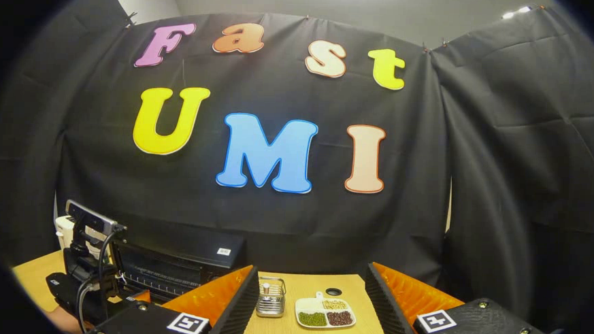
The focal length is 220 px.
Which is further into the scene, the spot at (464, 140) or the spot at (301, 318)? The spot at (464, 140)
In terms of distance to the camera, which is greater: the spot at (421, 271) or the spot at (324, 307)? The spot at (421, 271)
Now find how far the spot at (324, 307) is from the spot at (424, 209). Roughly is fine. 593 millimeters
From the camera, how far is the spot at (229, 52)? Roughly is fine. 816 millimeters
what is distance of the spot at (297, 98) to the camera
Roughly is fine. 824 millimeters
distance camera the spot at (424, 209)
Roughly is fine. 774 millimeters
